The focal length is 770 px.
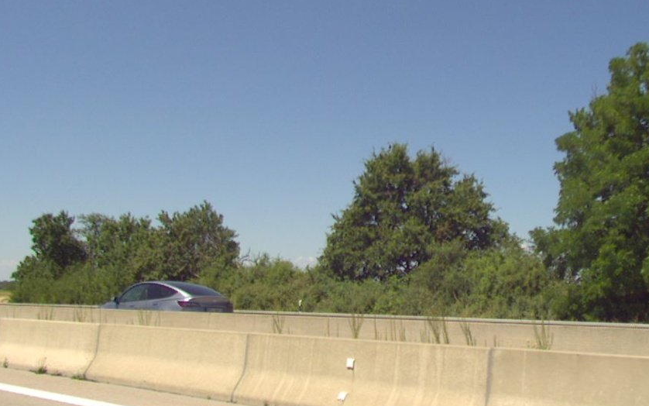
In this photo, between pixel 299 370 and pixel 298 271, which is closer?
pixel 299 370

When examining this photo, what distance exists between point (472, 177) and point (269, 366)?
4053cm

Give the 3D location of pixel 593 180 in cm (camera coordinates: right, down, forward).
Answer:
(1255, -98, 3573)

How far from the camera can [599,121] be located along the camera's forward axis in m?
32.1

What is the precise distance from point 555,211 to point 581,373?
27.5 metres

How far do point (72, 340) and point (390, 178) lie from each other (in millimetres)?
35482

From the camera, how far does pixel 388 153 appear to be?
160ft

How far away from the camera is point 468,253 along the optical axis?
40590mm

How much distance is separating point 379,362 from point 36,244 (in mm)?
66612

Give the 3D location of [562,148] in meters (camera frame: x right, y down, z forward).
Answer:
(10.45, -2.30, 33.71)

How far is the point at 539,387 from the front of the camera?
668 centimetres

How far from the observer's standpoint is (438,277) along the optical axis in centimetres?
3948

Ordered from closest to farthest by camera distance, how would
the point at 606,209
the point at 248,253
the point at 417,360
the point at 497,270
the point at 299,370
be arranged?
the point at 417,360
the point at 299,370
the point at 606,209
the point at 497,270
the point at 248,253

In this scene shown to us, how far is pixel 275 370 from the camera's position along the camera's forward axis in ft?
29.6

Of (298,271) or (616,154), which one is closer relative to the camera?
(616,154)

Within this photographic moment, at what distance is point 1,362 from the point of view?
13.5 m

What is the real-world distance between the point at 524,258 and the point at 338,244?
13266 millimetres

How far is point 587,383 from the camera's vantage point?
6.34 meters

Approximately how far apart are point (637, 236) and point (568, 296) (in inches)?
208

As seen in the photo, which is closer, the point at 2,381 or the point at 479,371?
the point at 479,371

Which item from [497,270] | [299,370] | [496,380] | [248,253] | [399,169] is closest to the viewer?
[496,380]

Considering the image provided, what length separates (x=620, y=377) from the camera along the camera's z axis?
6.20 metres

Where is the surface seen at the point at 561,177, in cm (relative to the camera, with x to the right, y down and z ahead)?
(1152, -118, 3737)
